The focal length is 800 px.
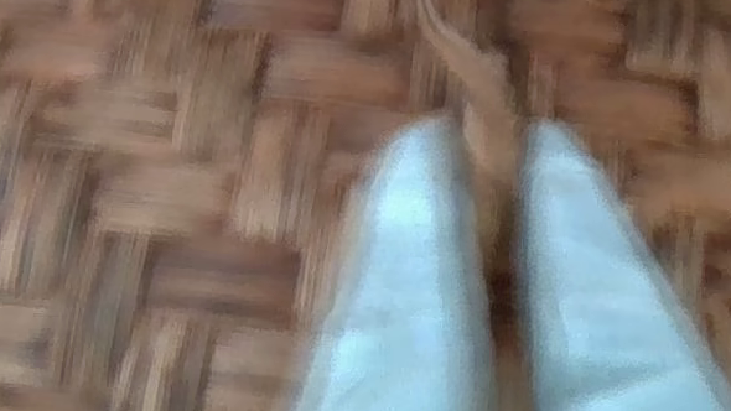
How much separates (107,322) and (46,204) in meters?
0.023

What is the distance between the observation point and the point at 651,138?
0.131 metres

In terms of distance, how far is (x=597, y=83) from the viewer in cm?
13.5

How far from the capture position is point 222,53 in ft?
0.464

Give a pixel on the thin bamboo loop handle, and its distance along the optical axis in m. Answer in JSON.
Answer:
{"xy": [473, 73], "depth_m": 0.135}

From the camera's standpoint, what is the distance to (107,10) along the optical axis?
0.146m

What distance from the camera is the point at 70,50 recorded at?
145mm

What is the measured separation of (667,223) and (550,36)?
0.038 m

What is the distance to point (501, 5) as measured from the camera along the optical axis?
140 millimetres

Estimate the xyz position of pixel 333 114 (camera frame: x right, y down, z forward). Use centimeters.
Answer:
(-0.5, -1.6, 13.6)

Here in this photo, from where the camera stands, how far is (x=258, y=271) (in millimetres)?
130

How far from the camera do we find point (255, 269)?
13.0 cm

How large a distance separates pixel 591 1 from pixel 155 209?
0.275ft

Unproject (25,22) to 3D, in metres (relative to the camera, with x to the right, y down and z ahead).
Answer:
(-0.061, -0.033, 0.147)

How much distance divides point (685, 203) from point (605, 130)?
1.8 cm

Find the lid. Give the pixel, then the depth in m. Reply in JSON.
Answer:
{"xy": [113, 149], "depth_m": 0.139}
